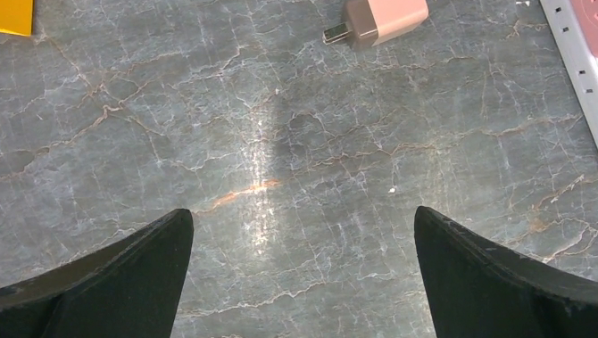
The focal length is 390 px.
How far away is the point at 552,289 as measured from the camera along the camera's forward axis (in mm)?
72

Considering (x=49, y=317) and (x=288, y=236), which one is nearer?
(x=49, y=317)

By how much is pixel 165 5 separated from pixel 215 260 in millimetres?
185

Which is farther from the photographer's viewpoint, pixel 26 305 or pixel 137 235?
pixel 137 235

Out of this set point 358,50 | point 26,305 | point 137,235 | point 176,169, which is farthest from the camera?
point 176,169

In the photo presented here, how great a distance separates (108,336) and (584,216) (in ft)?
0.994

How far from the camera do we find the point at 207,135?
27.7cm

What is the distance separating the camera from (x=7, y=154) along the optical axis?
0.948ft

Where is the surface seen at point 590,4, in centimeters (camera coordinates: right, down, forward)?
(15.6, -8.8, 20.2)

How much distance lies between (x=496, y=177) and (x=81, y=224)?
306 millimetres

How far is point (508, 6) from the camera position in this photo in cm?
25.0

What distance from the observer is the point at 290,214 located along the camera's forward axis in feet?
0.921

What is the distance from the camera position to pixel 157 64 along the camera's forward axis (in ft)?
0.892

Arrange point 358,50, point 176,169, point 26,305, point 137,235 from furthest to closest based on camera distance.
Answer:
point 176,169 > point 358,50 > point 137,235 > point 26,305

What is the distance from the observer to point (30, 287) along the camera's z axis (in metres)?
0.078

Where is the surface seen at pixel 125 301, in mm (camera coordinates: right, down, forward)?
(-42, 33, 95)

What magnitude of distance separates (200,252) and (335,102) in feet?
0.489

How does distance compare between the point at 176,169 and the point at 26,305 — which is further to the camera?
the point at 176,169

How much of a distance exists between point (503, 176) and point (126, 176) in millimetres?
271

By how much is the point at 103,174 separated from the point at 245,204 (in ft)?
0.353

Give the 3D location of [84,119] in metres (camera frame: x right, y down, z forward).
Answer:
(-0.156, -0.036, 0.281)

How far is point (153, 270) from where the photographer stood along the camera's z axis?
11.2 cm

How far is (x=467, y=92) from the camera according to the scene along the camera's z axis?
26.0 centimetres
